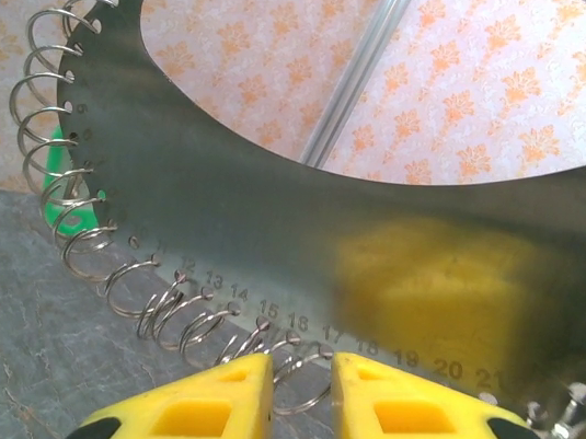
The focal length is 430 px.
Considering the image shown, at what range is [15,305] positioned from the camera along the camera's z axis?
390 mm

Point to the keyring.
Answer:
(277,206)

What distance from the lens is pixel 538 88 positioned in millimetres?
587

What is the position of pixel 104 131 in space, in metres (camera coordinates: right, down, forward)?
(-0.056, -0.026, 0.127)

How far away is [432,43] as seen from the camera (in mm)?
721

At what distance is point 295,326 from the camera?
0.377 feet

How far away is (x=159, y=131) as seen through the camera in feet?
0.39

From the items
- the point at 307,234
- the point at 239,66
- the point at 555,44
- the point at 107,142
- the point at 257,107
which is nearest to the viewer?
the point at 307,234

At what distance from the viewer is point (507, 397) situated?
92 mm

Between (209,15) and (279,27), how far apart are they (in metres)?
0.12

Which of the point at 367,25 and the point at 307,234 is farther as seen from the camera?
the point at 367,25

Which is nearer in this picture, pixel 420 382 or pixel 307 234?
pixel 420 382

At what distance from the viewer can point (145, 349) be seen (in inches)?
16.30

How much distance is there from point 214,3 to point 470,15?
1.332 ft

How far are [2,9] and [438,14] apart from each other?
63.5cm

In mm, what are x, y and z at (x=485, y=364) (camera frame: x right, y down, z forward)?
(41, 31, 91)

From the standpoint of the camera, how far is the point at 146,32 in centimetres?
58.8

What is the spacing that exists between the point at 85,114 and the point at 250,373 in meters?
0.09

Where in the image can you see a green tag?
(64, 188)
